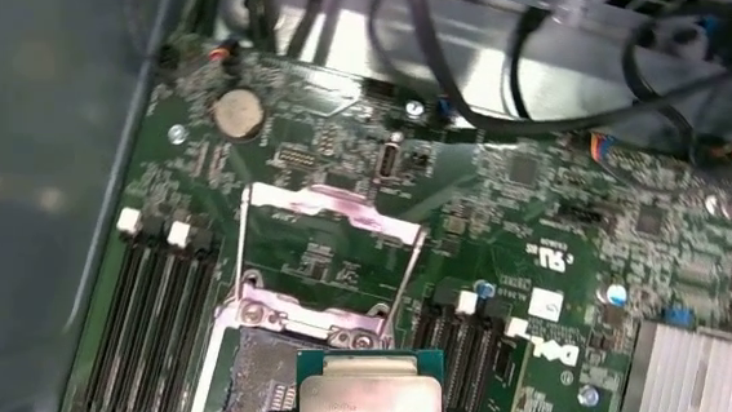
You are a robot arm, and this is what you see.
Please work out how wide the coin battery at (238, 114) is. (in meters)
0.020 m
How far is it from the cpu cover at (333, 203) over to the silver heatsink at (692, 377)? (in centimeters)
16.1 cm
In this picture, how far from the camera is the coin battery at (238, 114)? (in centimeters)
21.2 cm
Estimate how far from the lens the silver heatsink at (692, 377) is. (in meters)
0.204 m
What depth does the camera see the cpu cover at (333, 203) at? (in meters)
0.213 m
